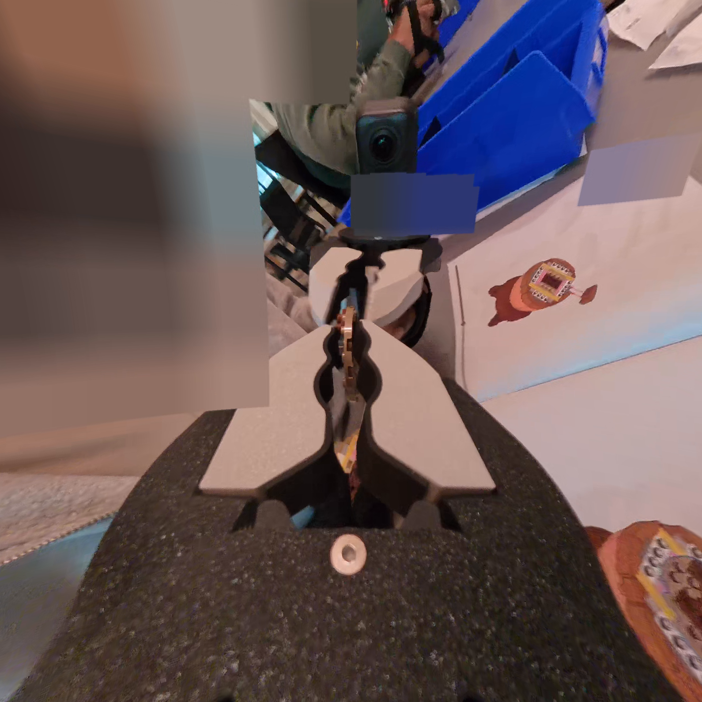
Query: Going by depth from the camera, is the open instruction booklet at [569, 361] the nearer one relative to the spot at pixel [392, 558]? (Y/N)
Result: N
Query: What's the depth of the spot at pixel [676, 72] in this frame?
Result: 25.3 centimeters
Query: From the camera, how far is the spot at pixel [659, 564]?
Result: 12.1 centimeters
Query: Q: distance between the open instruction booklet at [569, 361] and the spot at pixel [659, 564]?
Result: 10.6 centimeters
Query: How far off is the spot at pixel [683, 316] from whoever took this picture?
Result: 15.5 centimeters
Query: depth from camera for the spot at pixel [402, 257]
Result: 19.8 centimeters
